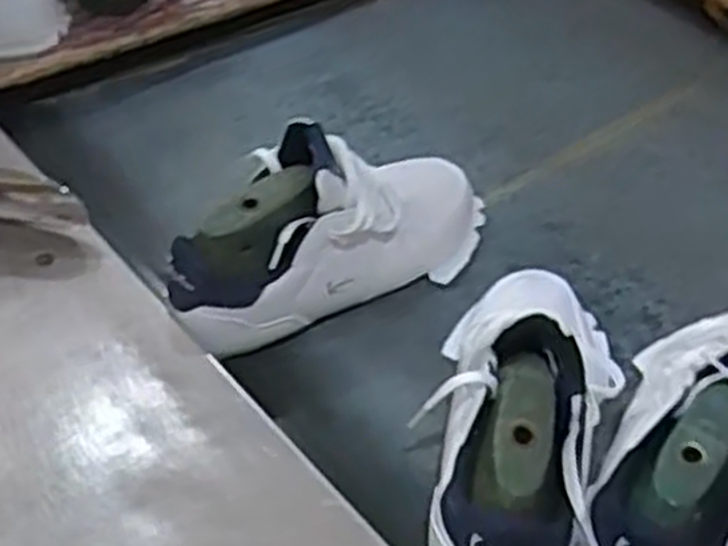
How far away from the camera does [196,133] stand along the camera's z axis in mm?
854

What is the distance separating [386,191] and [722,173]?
1.181 feet

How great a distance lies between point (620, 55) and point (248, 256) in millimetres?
547

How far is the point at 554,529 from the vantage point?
20.77 inches

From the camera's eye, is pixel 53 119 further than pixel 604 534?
Yes

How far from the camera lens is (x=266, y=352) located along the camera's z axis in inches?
27.93

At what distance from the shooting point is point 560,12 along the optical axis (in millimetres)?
1079

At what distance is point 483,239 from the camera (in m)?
0.81

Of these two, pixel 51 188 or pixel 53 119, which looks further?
pixel 53 119

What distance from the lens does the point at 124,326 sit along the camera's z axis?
653 millimetres

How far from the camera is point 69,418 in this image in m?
0.60

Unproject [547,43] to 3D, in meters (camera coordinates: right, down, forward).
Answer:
(0.191, -0.238, 1.036)

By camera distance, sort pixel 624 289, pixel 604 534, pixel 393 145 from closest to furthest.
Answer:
pixel 604 534 < pixel 624 289 < pixel 393 145

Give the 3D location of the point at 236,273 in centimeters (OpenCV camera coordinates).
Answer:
(-8.6, 0.0, 66.4)

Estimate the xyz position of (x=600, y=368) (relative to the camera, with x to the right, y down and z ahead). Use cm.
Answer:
(15.1, 6.1, 62.8)

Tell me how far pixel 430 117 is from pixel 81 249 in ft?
1.17

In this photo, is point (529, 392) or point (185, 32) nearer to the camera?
point (529, 392)

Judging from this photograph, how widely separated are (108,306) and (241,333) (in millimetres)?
93

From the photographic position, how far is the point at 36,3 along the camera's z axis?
87.3 centimetres

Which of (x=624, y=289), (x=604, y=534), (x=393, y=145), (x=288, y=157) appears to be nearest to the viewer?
(x=604, y=534)

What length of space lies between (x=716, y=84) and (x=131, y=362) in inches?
26.69

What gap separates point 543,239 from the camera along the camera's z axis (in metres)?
0.82

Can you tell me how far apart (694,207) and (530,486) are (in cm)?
43.2
